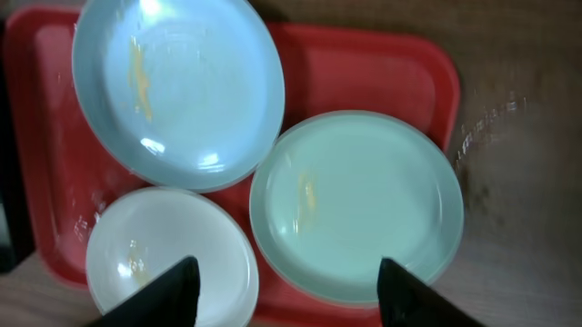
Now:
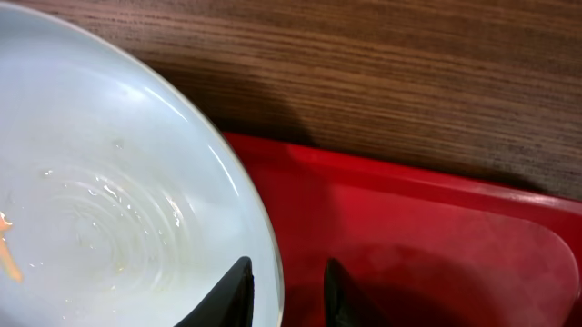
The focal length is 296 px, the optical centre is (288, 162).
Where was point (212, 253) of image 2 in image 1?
[252, 86]
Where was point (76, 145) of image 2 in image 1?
[186, 38]
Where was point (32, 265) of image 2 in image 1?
[161, 109]
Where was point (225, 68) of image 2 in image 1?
out of view
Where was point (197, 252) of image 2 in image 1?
[245, 87]
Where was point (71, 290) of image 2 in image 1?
[181, 121]
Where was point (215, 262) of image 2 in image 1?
[254, 90]
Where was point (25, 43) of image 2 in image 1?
out of view
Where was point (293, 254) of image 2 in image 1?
[292, 92]
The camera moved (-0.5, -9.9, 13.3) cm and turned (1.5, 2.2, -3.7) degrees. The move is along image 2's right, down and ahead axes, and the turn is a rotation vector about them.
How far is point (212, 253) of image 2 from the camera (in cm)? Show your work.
Same point in image 1: (252, 86)
Lens distortion: small
Corrected for the turn = (252, 86) rotated by (-1.5, -2.2, 3.7) degrees = (245, 91)
Parallax in y = 91 - 253 = -162 px
Pixels from centre = 91 - 162 = -71 px
Depth = (focal length × move down - pixels from centre × move ahead) / parallax = (296 × (-9.9) - (-71) × 13.3) / (-162) = (-2930.4 - (-944.3)) / (-162) = -1986.1 / (-162) = 12.3 cm
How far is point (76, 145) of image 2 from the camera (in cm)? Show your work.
Same point in image 1: (186, 38)
Lens distortion: small
Corrected for the turn = (186, 38) rotated by (-1.5, -2.2, 3.7) degrees = (182, 39)
Parallax in x = 182 - 76 = 106 px
Pixels from centre = 182 - 288 = -106 px
Depth = (focal length × move right - pixels from centre × move ahead) / parallax = (296 × (-0.5) - (-106) × 13.3) / 106 = (-148 - (-1409.8)) / 106 = 1261.8 / 106 = 11.9 cm
